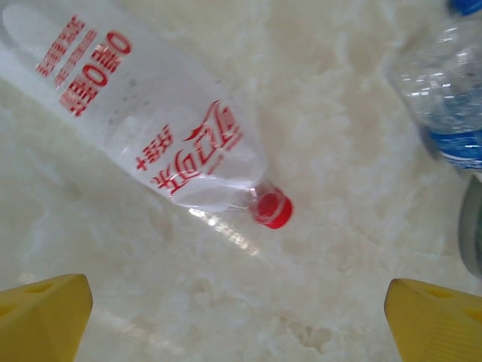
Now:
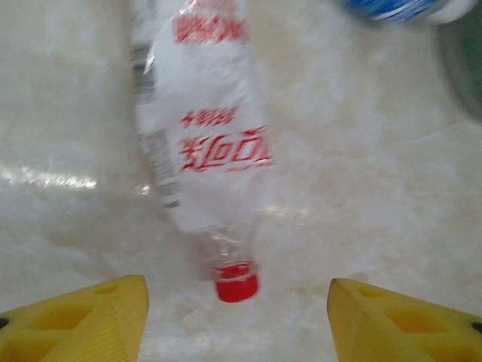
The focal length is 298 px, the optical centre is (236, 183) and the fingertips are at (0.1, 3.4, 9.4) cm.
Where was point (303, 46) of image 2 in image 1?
[383, 143]
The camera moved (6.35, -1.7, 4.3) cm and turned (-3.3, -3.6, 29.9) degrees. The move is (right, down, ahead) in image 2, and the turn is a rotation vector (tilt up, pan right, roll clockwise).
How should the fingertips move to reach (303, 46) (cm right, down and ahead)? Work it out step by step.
Match in image 1: (383, 143)
Lens distortion: small
Corrected for the turn = (383, 143) rotated by (3.3, 3.6, -29.9) degrees = (362, 48)
Shift in x = 362 - 303 = 59 px
Pixels from centre = 362 - 236 = 126 px
Depth = (focal length * move right - pixels from centre * move ahead) / shift = (298 * 6.35 - 126 * 4.3) / 59 = (1892.3 - 541.8) / 59 = 1350.5 / 59 = 22.9 cm
Right of the camera ≈ 5.3 cm
Down from the camera ≈ -10.6 cm
Offset = (right, down, depth) - fingertips = (5.3, -10.6, 22.9) - (0.1, 3.4, 9.4) = (5.2, -14.0, 13.5) cm
Between the fingers? no
